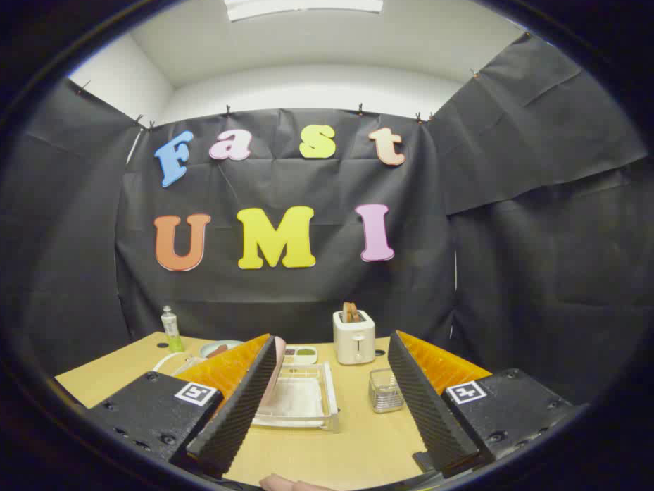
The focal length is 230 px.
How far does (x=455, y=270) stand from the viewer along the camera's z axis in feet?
3.349

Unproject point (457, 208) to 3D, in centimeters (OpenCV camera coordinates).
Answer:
(65.2, -21.4, 99.3)

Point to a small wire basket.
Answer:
(385, 391)

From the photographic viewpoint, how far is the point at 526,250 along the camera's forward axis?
0.577 m

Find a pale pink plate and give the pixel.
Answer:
(279, 346)

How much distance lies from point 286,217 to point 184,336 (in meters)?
0.846

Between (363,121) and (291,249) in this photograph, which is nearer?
(291,249)

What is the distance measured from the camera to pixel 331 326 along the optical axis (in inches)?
38.09

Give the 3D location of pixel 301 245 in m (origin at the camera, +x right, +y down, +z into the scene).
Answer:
(-0.112, 0.000, 1.004)

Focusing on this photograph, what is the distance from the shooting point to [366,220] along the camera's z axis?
104.8cm

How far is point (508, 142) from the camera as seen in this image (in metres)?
0.573

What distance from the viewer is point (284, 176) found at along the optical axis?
3.372 ft

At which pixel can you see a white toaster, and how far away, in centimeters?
[354, 337], 62.8 centimeters

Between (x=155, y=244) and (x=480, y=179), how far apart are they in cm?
157.3

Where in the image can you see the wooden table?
(362,447)

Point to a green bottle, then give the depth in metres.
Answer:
(171, 329), 0.616 metres

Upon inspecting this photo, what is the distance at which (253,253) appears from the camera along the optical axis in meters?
0.970

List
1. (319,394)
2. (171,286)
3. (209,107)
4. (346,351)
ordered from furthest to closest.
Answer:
1. (209,107)
2. (171,286)
3. (346,351)
4. (319,394)

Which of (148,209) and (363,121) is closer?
(148,209)

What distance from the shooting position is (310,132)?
1.080 meters

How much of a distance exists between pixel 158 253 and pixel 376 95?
1.694 meters

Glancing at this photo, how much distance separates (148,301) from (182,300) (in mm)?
230

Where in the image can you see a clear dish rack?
(307,406)
